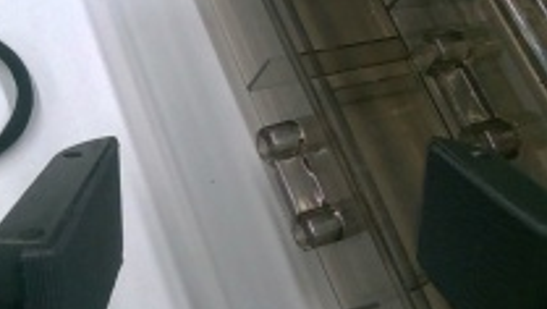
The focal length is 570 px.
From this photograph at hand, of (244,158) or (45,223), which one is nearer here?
(45,223)

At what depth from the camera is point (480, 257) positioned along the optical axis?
85 millimetres

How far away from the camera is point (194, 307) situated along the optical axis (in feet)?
0.595

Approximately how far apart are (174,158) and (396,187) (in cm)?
7.6

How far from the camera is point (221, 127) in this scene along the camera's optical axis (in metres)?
0.211

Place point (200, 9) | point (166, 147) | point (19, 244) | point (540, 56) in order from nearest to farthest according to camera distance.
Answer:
point (19, 244) → point (540, 56) → point (166, 147) → point (200, 9)

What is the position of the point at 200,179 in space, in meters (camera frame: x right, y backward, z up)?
(-0.026, -0.200, -0.009)

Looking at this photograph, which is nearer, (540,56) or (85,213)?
(85,213)

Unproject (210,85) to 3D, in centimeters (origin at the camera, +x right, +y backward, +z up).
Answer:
(-2.4, -21.7, 2.7)

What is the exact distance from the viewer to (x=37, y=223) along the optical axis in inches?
2.66

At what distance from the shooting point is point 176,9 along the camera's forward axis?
22.5 cm

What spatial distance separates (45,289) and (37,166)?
128 millimetres

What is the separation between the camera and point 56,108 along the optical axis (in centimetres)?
18.9

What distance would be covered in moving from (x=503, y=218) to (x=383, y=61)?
3.95 inches

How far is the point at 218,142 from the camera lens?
0.683 ft

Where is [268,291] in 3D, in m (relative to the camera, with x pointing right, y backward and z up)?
(-0.002, -0.193, -0.046)

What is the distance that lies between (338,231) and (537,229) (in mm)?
76

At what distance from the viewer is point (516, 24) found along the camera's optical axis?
0.431 ft

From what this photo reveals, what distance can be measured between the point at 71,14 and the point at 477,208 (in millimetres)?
170

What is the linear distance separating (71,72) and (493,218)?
158 mm

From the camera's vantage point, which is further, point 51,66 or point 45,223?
point 51,66

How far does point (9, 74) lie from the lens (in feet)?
0.614

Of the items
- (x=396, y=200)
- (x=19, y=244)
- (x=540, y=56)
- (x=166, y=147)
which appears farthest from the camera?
(x=166, y=147)
